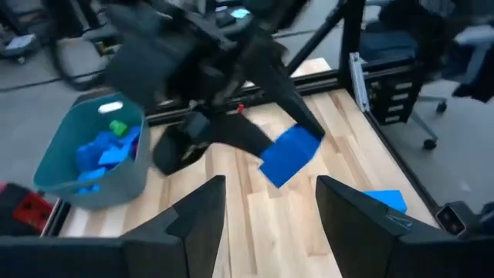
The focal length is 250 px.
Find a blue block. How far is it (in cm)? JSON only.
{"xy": [290, 153], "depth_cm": 15.7}
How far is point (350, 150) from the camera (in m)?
0.557
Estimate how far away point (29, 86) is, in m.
2.892
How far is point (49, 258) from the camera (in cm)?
3.5
